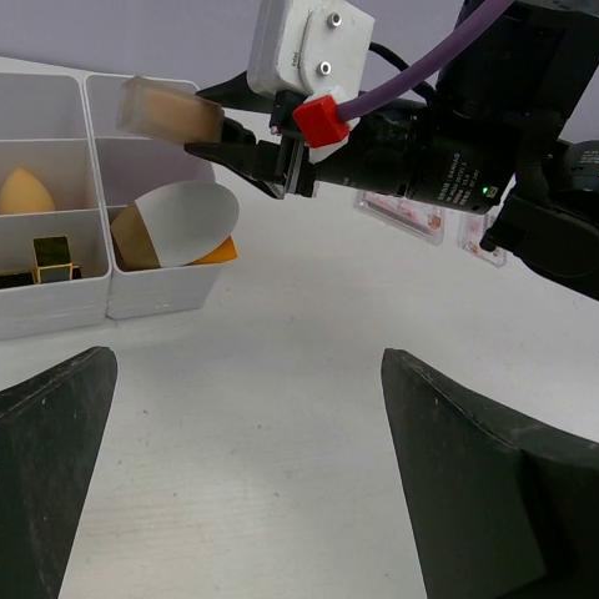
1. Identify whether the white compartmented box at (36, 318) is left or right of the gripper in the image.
Left
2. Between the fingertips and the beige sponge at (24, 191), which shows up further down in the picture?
The fingertips
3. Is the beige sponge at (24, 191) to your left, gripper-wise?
Yes
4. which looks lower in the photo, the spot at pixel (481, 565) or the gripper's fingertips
The spot at pixel (481, 565)
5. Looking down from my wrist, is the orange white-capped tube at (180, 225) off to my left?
Yes
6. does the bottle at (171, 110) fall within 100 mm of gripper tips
No
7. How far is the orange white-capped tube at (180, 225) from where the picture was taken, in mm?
372 mm
